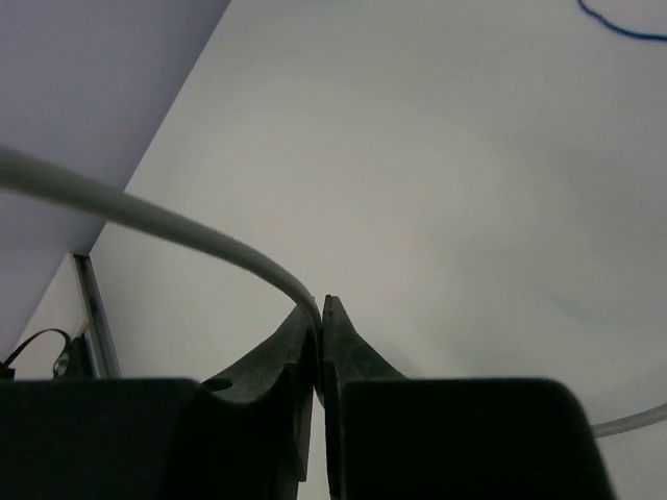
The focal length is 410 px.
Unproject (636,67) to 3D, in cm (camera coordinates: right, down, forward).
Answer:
(13.9, -8.6, 18.8)

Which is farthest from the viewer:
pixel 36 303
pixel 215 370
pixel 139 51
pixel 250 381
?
pixel 36 303

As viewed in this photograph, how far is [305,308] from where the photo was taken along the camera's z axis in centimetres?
12.4

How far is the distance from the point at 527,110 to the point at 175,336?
0.334 m

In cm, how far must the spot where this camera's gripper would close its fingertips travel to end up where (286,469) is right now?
8.9

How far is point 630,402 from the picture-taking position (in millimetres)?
156

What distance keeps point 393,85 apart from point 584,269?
0.179 meters

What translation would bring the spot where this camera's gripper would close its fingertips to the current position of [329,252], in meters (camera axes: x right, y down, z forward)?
(0.001, -0.020, 0.132)

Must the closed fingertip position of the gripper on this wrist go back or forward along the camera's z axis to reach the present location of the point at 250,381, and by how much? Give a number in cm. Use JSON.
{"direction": "back", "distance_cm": 7.4}

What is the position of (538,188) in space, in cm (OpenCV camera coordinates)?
(10.0, -3.2, 20.2)

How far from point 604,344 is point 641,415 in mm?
28

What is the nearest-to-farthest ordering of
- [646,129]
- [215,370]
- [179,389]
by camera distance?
1. [179,389]
2. [646,129]
3. [215,370]

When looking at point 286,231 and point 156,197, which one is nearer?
point 286,231

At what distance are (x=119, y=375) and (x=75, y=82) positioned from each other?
38.8cm

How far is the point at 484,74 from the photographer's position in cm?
24.2

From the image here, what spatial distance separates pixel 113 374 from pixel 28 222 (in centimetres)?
31.3

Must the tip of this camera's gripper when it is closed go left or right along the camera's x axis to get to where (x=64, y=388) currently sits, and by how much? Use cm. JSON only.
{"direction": "left", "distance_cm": 1.7}

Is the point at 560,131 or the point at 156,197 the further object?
the point at 156,197

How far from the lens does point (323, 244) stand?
28.7 centimetres

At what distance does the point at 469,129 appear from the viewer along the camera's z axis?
0.778 feet

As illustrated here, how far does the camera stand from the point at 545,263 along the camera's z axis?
19.0 centimetres

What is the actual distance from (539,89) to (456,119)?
0.046 meters

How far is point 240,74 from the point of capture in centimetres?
44.5

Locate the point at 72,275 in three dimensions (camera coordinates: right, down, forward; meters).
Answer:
(-0.385, 0.033, 0.597)

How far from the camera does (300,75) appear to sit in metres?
0.367

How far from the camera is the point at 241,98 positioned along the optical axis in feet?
1.403
